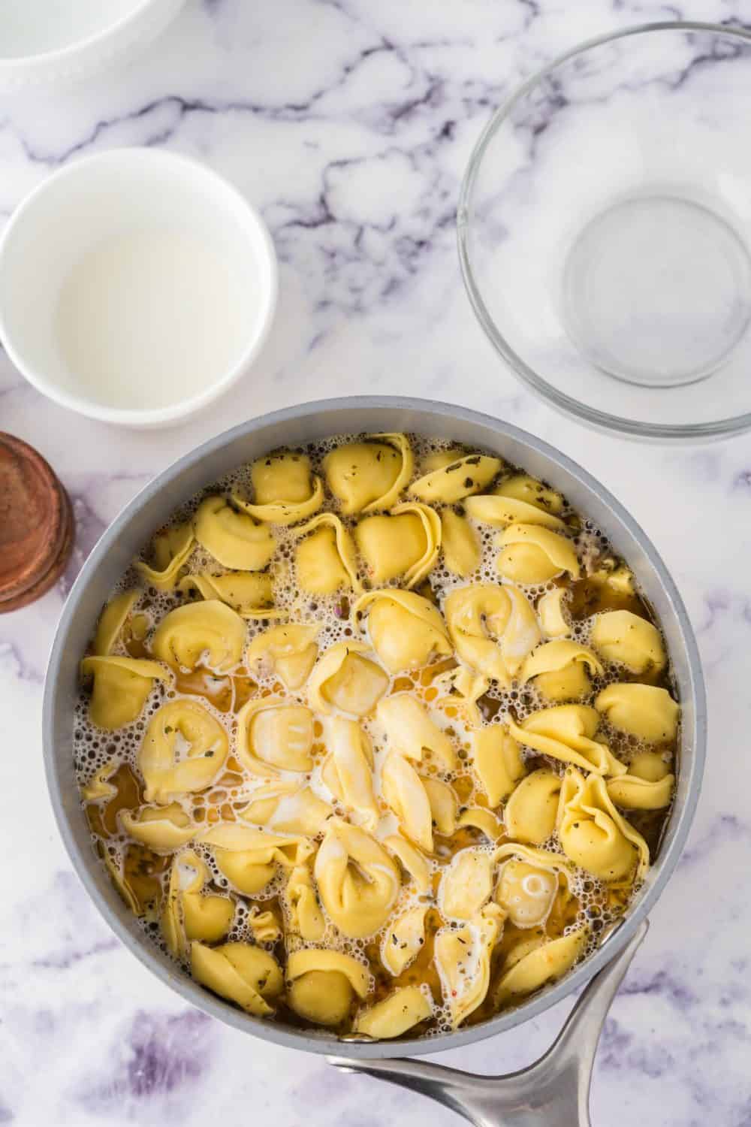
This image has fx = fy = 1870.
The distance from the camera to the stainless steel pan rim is 699 mm.
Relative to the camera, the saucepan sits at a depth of 653 mm.
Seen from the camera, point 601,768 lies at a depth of 689 mm.
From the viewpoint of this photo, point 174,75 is 754 mm away.
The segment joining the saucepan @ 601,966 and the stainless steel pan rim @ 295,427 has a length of 225 mm.
